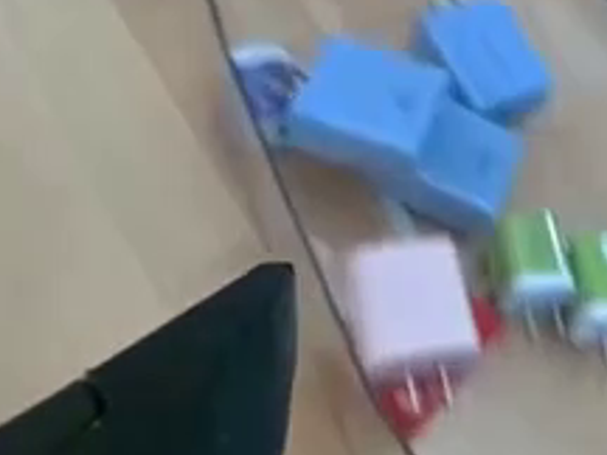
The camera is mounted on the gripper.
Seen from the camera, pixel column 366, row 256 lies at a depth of 0.339m.
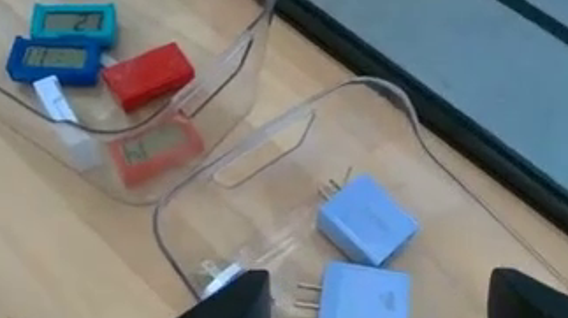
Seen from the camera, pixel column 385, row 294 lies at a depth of 0.354m.
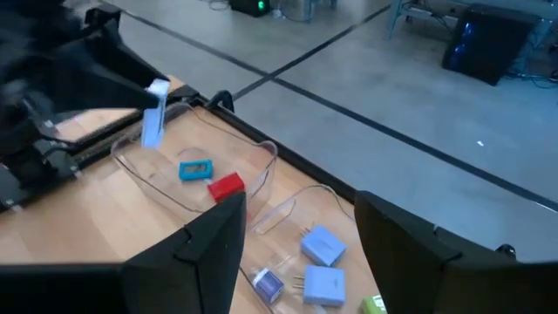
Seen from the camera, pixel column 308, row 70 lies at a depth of 2.580m.
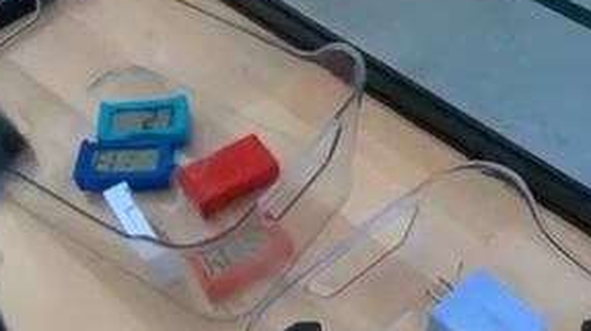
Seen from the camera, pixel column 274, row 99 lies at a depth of 0.542m.
